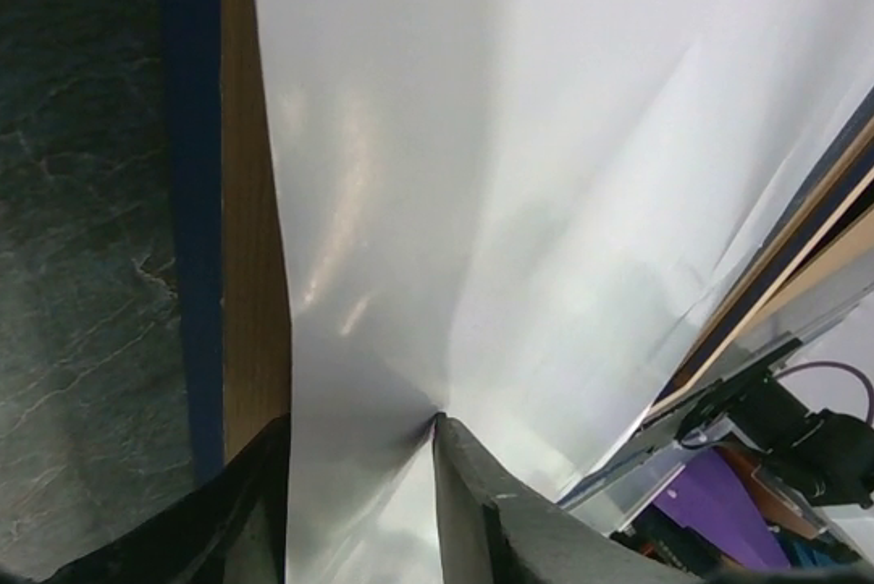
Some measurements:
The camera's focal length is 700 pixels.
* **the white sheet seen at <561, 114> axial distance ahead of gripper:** 53 mm
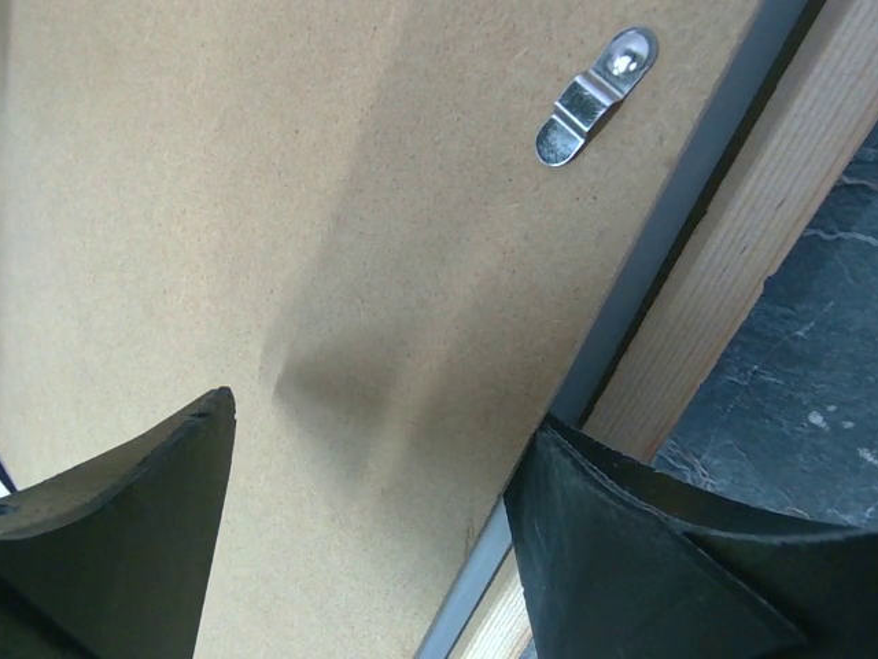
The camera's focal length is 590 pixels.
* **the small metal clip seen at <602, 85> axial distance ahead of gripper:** 18 mm
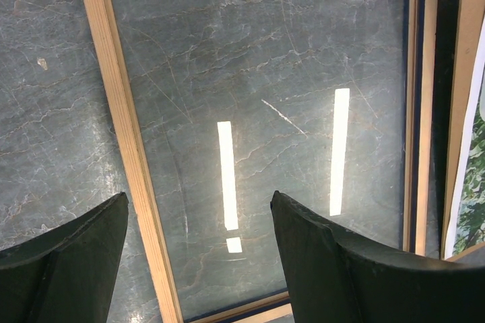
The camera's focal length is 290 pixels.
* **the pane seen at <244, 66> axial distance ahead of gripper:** 169 mm
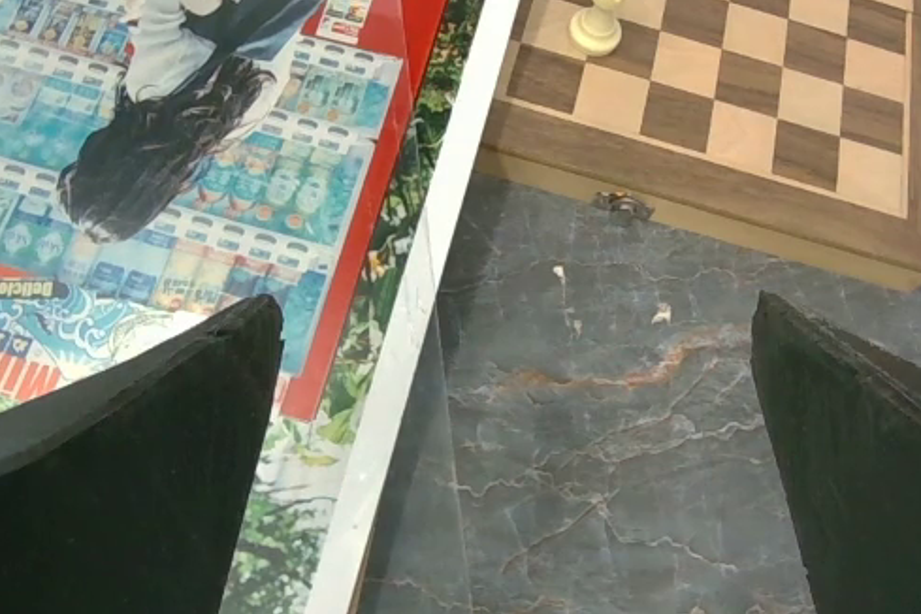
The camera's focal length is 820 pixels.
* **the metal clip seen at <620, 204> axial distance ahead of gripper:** 150 mm
